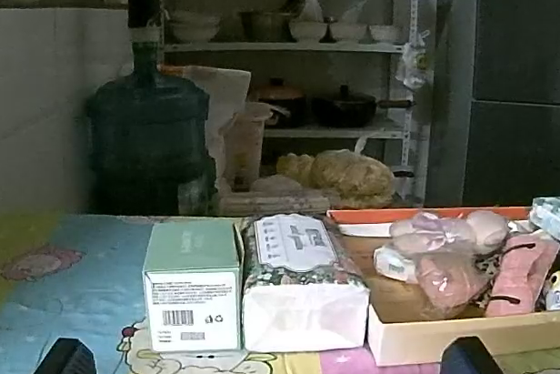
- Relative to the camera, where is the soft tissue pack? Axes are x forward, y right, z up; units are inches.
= (14.4, 0.8, -2.3)
